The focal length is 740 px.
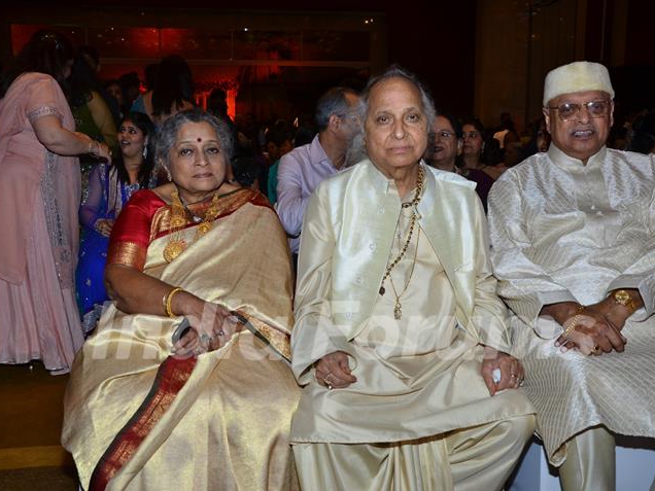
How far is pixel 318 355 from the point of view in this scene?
2601mm

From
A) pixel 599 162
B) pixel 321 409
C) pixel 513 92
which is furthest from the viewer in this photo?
pixel 513 92

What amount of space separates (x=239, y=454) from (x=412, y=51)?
14151mm

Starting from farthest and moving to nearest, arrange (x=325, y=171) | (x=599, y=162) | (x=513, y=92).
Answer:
(x=513, y=92) > (x=325, y=171) > (x=599, y=162)

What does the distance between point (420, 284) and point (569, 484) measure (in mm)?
872

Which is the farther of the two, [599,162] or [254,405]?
[599,162]

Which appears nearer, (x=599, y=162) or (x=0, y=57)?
(x=599, y=162)

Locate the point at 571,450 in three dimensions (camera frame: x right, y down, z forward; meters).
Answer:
(0.83, 0.70, 2.53)

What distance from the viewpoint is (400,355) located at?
9.05 feet

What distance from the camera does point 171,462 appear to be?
2569 millimetres

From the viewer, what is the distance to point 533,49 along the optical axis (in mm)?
13979

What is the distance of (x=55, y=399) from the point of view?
4376 mm

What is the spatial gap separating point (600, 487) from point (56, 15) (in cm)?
1473

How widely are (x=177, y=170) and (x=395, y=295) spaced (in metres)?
1.07

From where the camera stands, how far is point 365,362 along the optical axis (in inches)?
105

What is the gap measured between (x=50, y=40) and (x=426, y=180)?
291cm

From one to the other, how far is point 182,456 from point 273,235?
986 mm

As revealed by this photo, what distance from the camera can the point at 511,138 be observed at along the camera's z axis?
9303 mm

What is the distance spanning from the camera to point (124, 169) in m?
4.43

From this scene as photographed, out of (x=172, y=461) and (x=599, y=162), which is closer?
(x=172, y=461)

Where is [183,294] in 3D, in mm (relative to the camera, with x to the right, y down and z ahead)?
(-537, 185, 2798)

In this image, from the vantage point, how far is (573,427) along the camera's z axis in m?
2.45

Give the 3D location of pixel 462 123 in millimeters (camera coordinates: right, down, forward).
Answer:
(929, -841, 5086)
